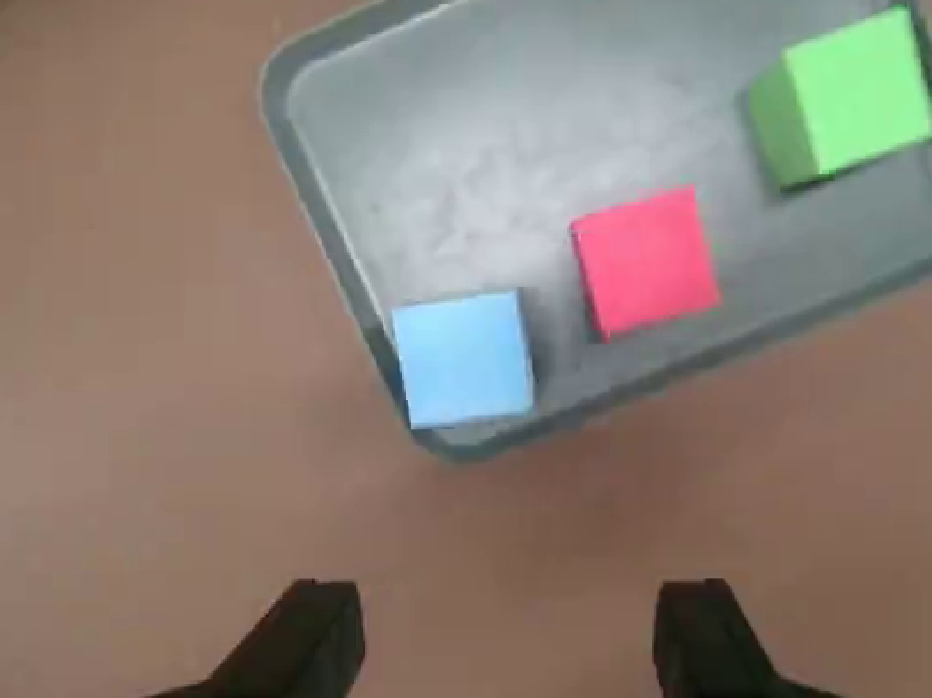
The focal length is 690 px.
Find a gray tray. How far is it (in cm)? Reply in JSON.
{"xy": [539, 87], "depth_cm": 37.4}
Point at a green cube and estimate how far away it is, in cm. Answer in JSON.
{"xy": [842, 101], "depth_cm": 31.9}
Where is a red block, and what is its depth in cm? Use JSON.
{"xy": [645, 255], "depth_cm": 32.8}
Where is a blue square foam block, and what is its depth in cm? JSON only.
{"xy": [465, 349], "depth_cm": 33.8}
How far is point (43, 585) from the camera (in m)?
0.41
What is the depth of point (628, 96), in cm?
37.6
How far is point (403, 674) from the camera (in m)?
0.43
